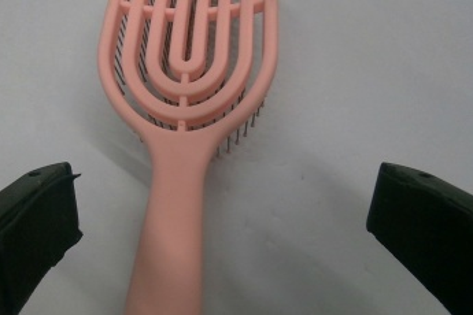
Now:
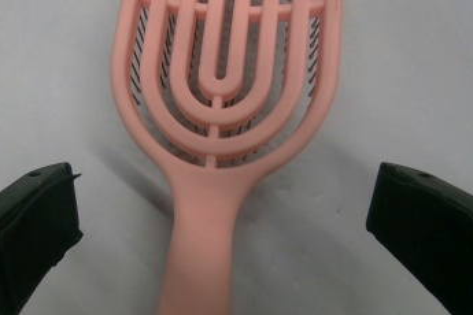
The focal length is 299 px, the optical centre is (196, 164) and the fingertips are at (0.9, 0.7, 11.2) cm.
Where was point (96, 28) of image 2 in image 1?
[89, 43]
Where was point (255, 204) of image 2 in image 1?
[228, 175]
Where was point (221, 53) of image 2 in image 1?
[187, 43]
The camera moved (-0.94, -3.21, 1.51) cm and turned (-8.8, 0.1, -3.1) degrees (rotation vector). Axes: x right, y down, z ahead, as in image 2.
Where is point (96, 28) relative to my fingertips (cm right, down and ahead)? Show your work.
Match in image 1: (89, 43)
Lens distortion: small
Without the rotation = (89, 43) rotated by (8.8, -0.1, 3.1) degrees = (88, -21)
Parallax in y = -21 - 28 = -49 px
Pixels from centre = -21 - 164 = -185 px
Depth = (focal length * move down - pixels from centre * move ahead) / parallax = (299 * (-3.21) - (-185) * 1.51) / (-49) = (-959.79 - (-279.35)) / (-49) = -680.44 / (-49) = 13.9 cm
Right of the camera = (x - centre x) * depth / focal length = (96 - 196) * 13.9 / 299 = -4.6 cm
Down from the camera = (y - centre y) * depth / focal length = (28 - 164) * 13.9 / 299 = -6.3 cm
Offset = (right, down, depth) - fingertips = (-4.6, -6.3, 13.9) - (0.9, 0.7, 11.2) = (-5.5, -7.0, 2.7) cm
Would the fingertips close on that exact spot? no
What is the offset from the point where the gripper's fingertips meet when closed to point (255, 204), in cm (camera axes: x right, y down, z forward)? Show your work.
Match in image 1: (228, 175)
Lens distortion: small
Without the rotation = (228, 175) rotated by (8.8, -0.1, 3.1) degrees = (228, 131)
Parallax in y = 131 - 204 = -73 px
Pixels from centre = 131 - 164 = -33 px
Depth = (focal length * move down - pixels from centre * move ahead) / parallax = (299 * (-3.21) - (-33) * 1.51) / (-73) = (-959.79 - (-49.83)) / (-73) = -909.96 / (-73) = 12.5 cm
Right of the camera = (x - centre x) * depth / focal length = (255 - 196) * 12.5 / 299 = 2.5 cm
Down from the camera = (y - centre y) * depth / focal length = (204 - 164) * 12.5 / 299 = 1.7 cm
Offset = (right, down, depth) - fingertips = (2.5, 1.7, 12.5) - (0.9, 0.7, 11.2) = (1.6, 1.0, 1.3) cm
Would the fingertips close on that exact spot? maybe
